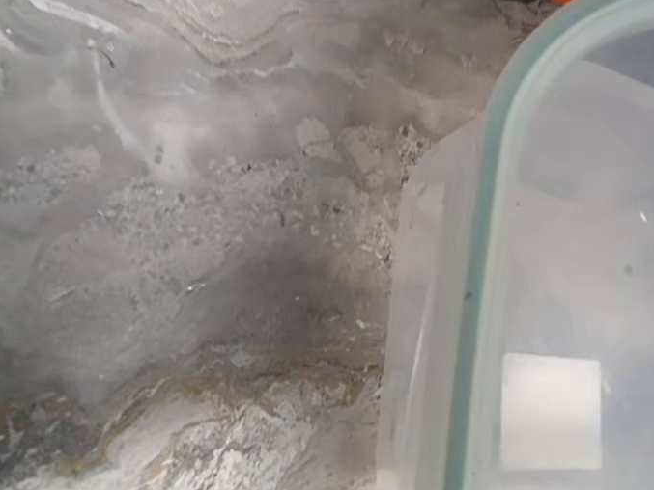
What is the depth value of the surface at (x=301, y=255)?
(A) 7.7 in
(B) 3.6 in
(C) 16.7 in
A
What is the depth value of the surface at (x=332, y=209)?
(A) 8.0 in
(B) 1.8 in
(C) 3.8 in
A
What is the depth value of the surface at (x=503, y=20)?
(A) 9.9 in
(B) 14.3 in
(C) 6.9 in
A
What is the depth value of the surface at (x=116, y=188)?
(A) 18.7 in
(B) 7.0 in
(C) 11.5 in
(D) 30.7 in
B
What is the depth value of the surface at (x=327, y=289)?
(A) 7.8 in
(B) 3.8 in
A
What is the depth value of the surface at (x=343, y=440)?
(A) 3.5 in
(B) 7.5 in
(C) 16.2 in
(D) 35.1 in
B
